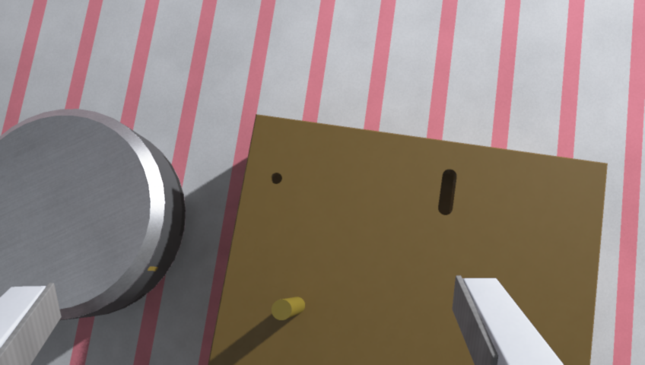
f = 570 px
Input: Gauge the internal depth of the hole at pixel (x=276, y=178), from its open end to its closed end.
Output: 0.4 centimeters
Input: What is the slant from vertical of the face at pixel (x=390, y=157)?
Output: 90°
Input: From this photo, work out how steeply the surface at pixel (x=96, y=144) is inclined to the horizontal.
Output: 0°
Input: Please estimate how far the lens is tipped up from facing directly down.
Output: 11°
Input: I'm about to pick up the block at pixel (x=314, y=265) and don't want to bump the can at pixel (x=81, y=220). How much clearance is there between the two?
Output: 3.1 centimeters
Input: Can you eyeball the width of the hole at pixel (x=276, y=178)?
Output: 0.4 centimeters
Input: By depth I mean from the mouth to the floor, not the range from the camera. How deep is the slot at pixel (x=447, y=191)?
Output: 0.9 centimeters
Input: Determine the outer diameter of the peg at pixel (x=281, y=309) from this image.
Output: 0.6 centimeters
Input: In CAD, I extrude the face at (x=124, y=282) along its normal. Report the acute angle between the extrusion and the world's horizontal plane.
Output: 45°
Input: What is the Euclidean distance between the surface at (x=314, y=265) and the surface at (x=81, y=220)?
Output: 9.4 centimeters
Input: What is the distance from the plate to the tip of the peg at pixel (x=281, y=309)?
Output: 3.7 centimeters
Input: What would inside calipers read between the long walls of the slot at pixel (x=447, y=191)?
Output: 0.5 centimeters
